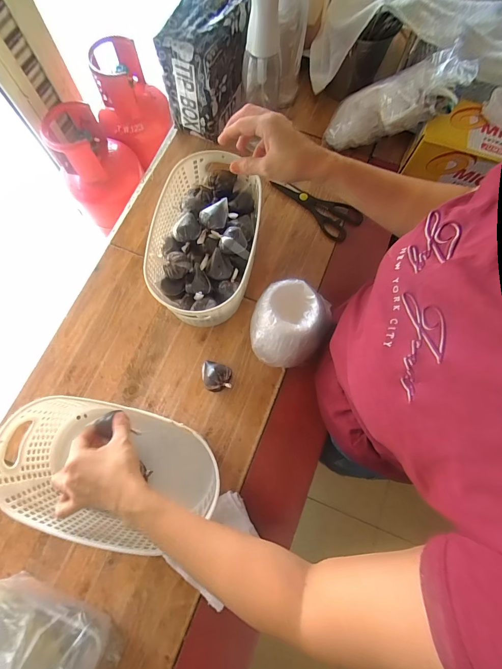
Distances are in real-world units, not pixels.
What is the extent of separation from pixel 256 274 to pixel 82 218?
1.368 meters

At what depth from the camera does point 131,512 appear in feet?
1.098

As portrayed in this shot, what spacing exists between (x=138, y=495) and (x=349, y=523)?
1.441m

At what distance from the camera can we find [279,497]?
1.631ft

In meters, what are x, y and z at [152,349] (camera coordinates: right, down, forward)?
(-0.172, 0.026, 0.557)

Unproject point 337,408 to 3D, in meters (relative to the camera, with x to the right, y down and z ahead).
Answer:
(0.123, 0.106, 0.456)

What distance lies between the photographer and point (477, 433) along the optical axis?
196 mm

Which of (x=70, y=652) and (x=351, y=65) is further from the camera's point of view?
(x=351, y=65)

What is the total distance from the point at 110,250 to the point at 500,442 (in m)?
0.634

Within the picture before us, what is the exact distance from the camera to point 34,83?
1124 millimetres

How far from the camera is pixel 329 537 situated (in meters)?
1.431

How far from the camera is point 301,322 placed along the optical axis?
0.473m

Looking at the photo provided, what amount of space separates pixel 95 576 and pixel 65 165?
1.349m

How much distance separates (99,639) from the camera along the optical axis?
0.389 metres

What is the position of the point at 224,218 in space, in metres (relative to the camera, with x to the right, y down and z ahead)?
(-0.043, -0.189, 0.520)

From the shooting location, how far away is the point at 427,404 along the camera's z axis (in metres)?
0.227

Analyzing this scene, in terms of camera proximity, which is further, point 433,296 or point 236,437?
point 236,437

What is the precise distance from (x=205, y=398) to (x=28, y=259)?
5.709ft

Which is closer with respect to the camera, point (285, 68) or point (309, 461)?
point (309, 461)

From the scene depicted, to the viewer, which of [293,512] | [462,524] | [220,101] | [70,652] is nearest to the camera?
[462,524]

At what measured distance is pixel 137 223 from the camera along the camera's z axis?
2.049 feet

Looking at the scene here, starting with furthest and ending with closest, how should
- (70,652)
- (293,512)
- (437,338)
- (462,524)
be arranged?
1. (293,512)
2. (70,652)
3. (437,338)
4. (462,524)

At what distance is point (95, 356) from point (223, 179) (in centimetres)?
37.3
